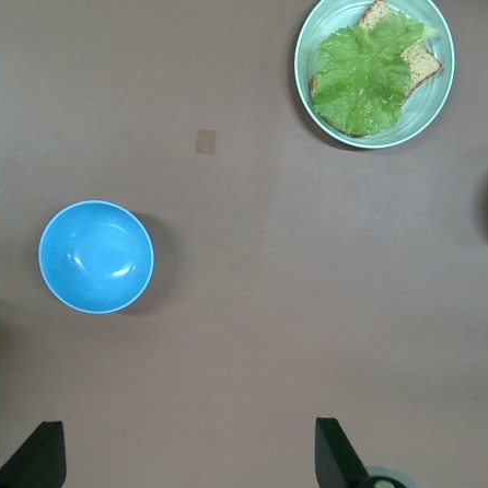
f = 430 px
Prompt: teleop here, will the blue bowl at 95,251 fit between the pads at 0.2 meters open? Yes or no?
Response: yes

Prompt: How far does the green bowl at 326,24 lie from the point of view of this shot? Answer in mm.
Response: 516

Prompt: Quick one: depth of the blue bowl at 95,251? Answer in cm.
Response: 54.8

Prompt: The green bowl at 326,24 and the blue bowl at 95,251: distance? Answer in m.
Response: 0.403

